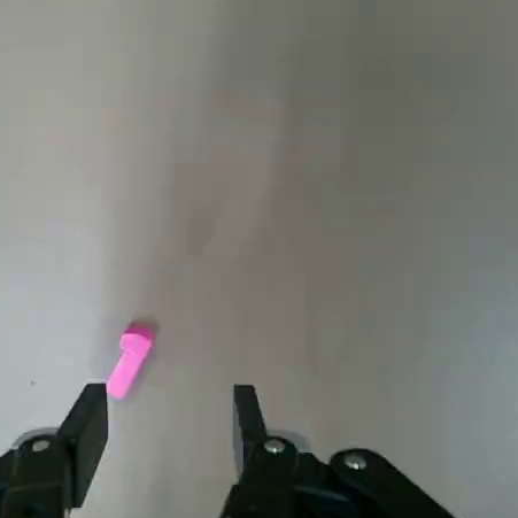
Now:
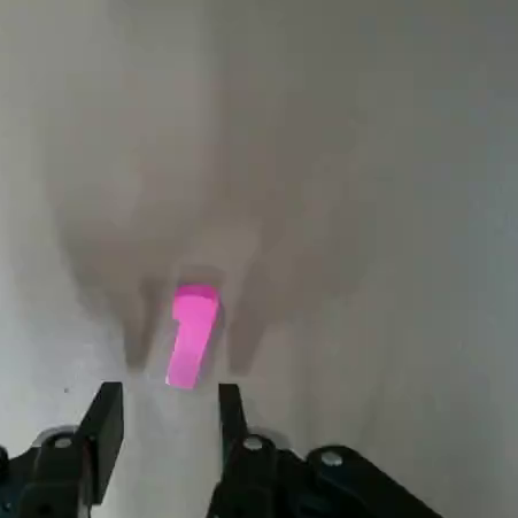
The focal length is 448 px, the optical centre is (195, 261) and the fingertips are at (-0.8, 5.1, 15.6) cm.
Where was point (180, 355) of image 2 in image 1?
[119, 374]
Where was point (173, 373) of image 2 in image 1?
[111, 389]
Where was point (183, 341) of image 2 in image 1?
[122, 364]
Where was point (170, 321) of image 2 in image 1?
[117, 350]
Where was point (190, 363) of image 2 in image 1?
[123, 383]
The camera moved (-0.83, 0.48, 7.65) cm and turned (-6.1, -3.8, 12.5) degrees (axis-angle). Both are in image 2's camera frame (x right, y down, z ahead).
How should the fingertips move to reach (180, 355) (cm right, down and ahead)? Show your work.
In image 1: (119, 374)
Lens distortion: small
With the camera's turn undone = (119, 374) rotated by (6.1, 3.8, -12.5) degrees = (171, 334)
Parallax in y = 334 − 355 = -21 px
Pixels from centre = 334 − 261 = 73 px
Depth = (focal length × move down − pixels from centre × move ahead) / parallax = (448 × 0.48 − 73 × 7.65) / (-21) = (215.04 − 558.45) / (-21) = -343.41 / (-21) = 16.4 cm
Right of the camera = (x − centre x) × depth / focal length = (180 − 195) × 16.4 / 448 = -0.5 cm
Down from the camera = (y − centre y) × depth / focal length = (355 − 261) × 16.4 / 448 = 3.4 cm
Offset = (right, down, depth) − fingertips = (-0.5, 3.4, 16.4) − (-0.8, 5.1, 15.6) = (0.3, -1.7, 0.8) cm
If I closed now, would that point be between the fingertips? maybe
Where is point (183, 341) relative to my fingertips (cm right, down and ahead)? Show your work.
In image 1: (122, 364)
Lens distortion: small, but the parallax is too slight for a reliable depth
Depth ≈ 16.0 cm
Right of the camera = (x − centre x) × depth / focal length = (183 − 195) × 16.0 / 448 = -0.4 cm
Down from the camera = (y − centre y) × depth / focal length = (341 − 261) × 16.0 / 448 = 2.9 cm
Offset = (right, down, depth) − fingertips = (-0.4, 2.9, 16.0) − (-0.8, 5.1, 15.6) = (0.4, -2.2, 0.4) cm
If I closed now, would that point be between the fingertips? no
